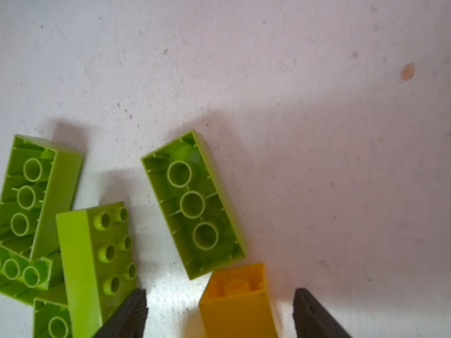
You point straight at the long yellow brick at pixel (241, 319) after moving 0.5 inches right and 0.4 inches down.
